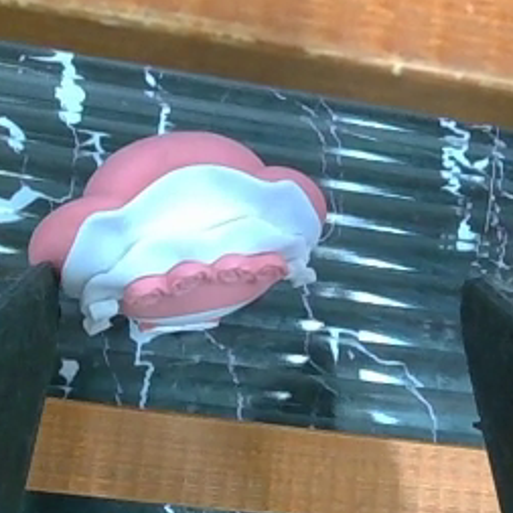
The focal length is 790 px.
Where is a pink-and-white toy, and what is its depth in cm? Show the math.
Position in the image: (185, 228)
Endpoints: (62, 287), (303, 174)
Size in pixels = √((303 - 62)² + (287 - 174)²) = 266 px
True size ≈ 5.0 cm
Distance from the camera = focal length × true size / size in pixels = 790 × 5.0 / 266 = 14.8 cm
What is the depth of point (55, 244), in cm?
14.6
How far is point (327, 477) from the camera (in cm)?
18.3
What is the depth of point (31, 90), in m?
0.223
